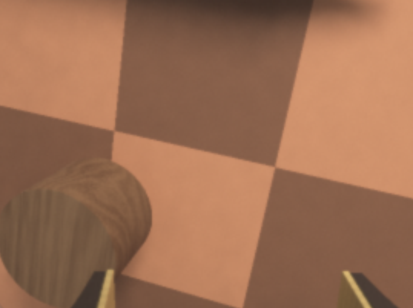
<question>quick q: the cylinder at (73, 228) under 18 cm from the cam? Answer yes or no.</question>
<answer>Yes.</answer>
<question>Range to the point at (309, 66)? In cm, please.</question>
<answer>~13.5 cm.</answer>
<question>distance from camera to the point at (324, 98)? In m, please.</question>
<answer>~0.137 m.</answer>
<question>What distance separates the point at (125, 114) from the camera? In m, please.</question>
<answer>~0.152 m.</answer>
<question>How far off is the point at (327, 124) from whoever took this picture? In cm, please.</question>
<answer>~13.9 cm.</answer>
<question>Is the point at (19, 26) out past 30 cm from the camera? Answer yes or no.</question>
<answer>No.</answer>
